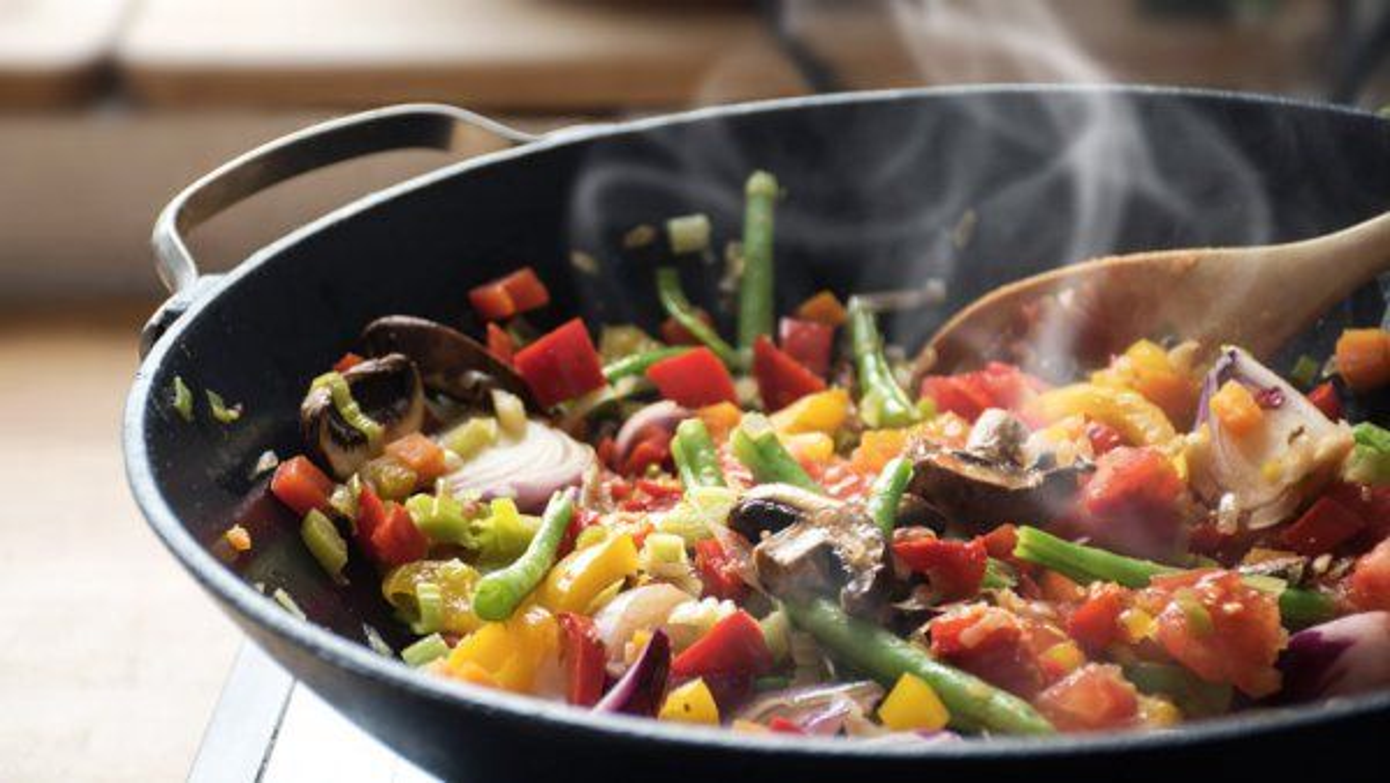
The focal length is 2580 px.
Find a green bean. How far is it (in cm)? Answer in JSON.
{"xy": [1145, 571], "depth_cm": 56.9}
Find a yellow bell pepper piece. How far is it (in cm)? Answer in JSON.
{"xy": [1106, 411], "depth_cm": 62.7}
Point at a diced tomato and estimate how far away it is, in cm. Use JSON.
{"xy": [1219, 628], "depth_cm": 53.4}
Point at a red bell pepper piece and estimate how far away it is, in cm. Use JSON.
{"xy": [693, 378], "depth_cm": 67.2}
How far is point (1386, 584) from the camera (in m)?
0.557
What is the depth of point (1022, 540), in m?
0.568
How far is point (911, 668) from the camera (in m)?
0.532
